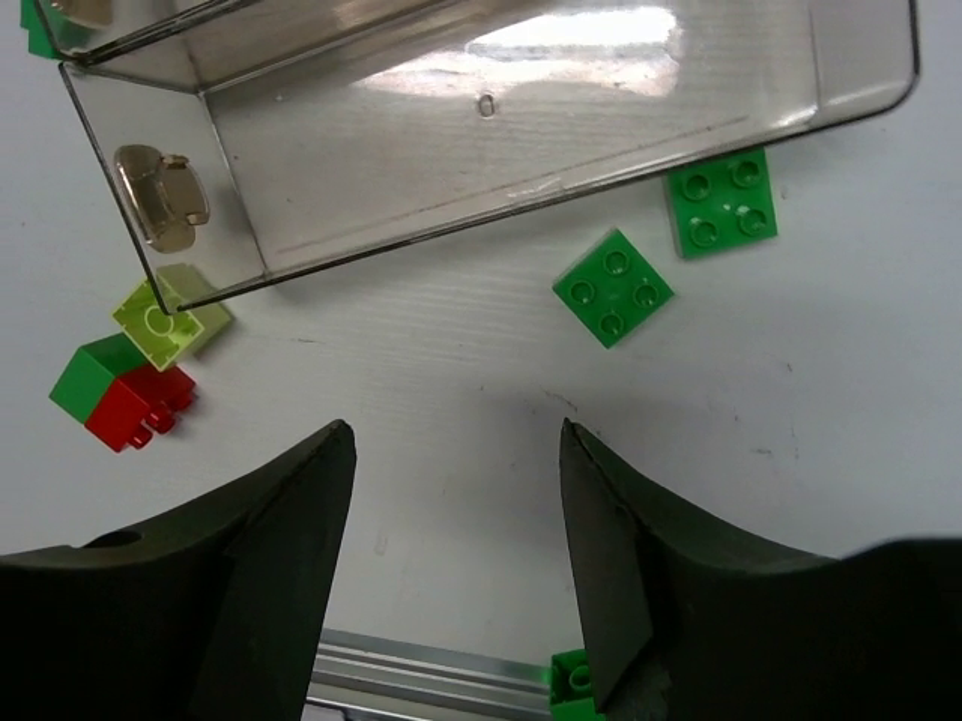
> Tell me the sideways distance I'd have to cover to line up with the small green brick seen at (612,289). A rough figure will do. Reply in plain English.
53 mm right to line up with the small green brick seen at (612,289).
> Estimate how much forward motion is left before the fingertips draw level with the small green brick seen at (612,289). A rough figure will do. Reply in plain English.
Estimated 75 mm.
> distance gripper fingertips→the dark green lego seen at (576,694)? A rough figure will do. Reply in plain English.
184 mm in a straight line.
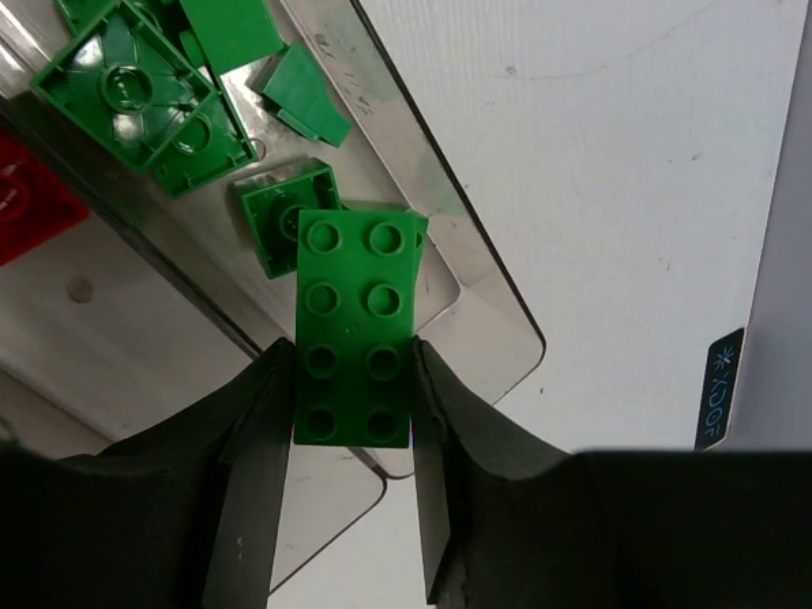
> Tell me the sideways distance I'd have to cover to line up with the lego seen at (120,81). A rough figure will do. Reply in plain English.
60 mm left to line up with the lego seen at (120,81).
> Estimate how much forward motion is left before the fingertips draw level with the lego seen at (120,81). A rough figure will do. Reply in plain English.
Estimated 46 mm.
